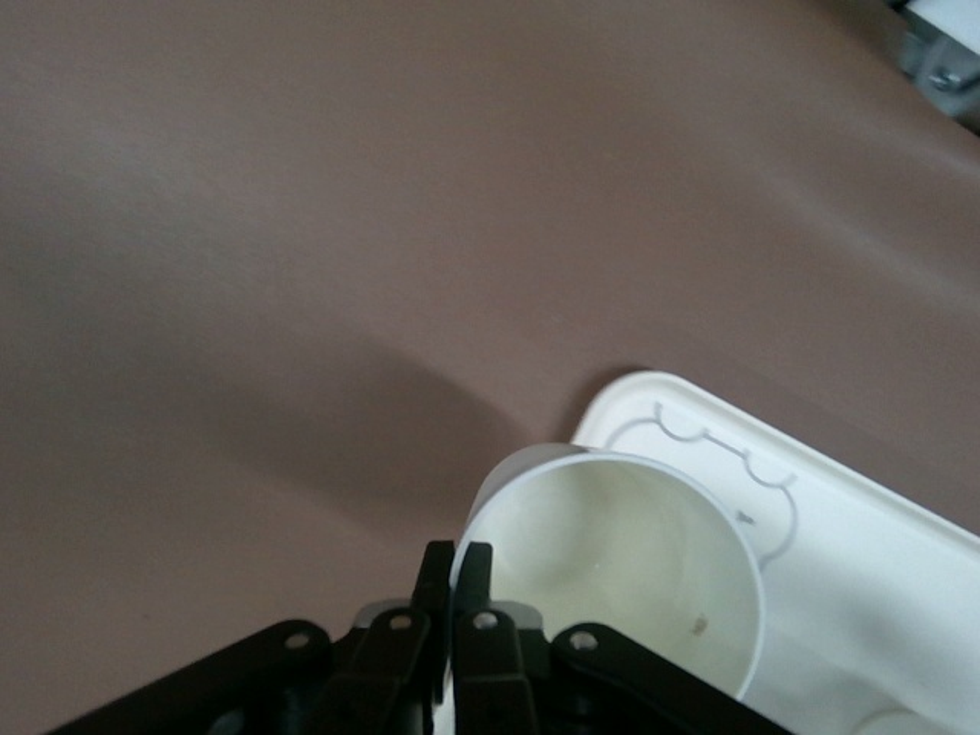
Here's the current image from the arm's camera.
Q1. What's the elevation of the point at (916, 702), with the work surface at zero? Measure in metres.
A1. It's 0.000m up.

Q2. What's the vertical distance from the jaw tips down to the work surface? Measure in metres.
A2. The drop is 0.111m.

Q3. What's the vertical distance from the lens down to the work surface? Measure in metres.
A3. It's 0.276m up.

